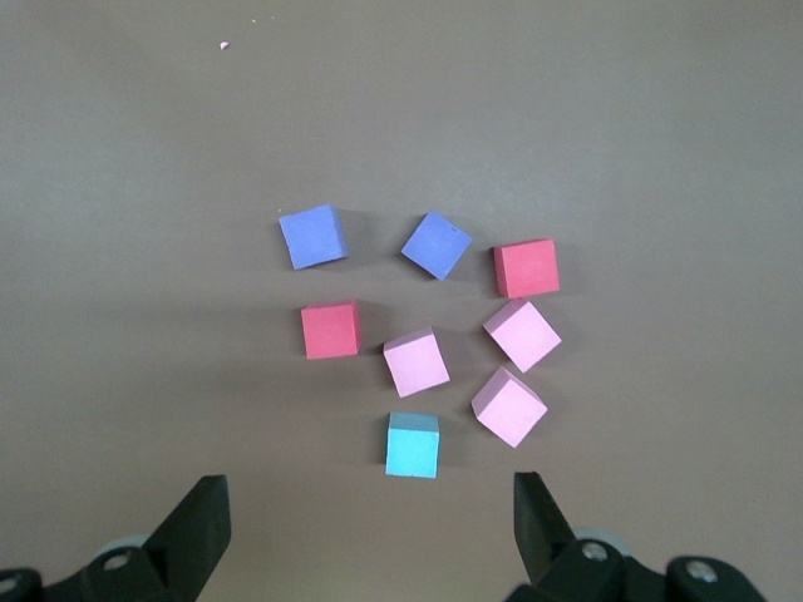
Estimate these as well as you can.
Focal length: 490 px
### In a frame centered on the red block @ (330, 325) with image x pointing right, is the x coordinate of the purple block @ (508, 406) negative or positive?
positive

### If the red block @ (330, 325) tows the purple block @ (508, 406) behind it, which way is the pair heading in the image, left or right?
left

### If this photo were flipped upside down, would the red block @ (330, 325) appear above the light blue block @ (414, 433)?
no

